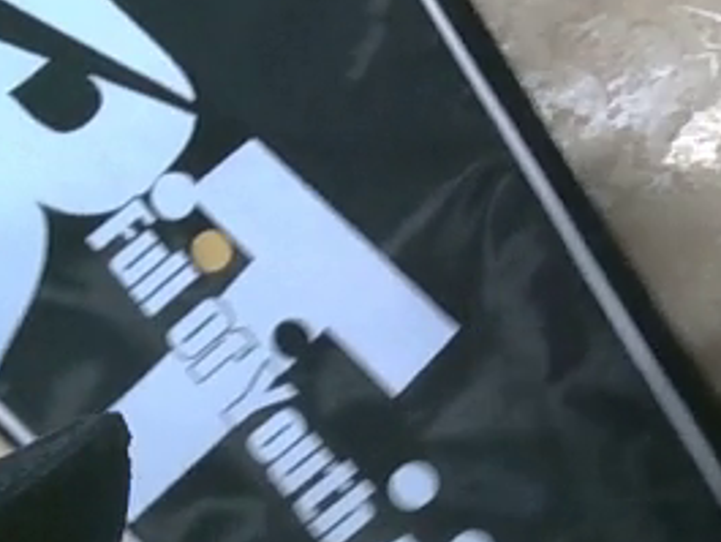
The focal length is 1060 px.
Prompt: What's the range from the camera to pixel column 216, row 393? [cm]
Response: 30.2 centimetres

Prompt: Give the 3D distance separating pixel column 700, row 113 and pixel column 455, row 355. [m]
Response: 0.106 metres

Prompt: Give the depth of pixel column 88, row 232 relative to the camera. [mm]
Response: 313 millimetres

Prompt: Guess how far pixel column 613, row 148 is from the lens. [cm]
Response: 31.4 centimetres

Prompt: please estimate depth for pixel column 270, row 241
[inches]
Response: 12.1 inches

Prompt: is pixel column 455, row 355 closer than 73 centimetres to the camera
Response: yes

